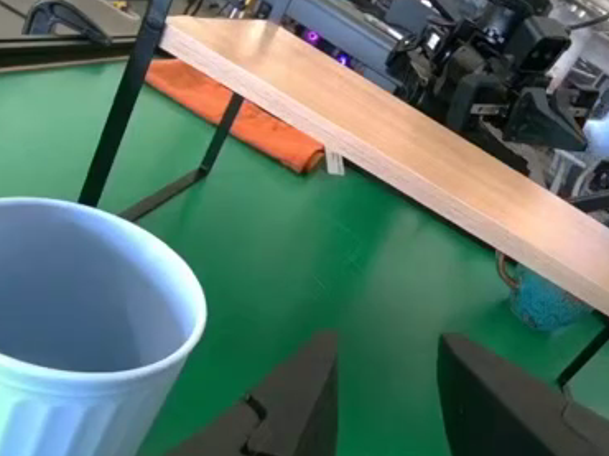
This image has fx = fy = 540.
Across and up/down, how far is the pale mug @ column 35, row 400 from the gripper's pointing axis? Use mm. Move 92 mm to the left and 27 mm down.
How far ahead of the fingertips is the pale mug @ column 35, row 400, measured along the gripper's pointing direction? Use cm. The pale mug @ column 35, row 400 is 2.2 cm ahead.
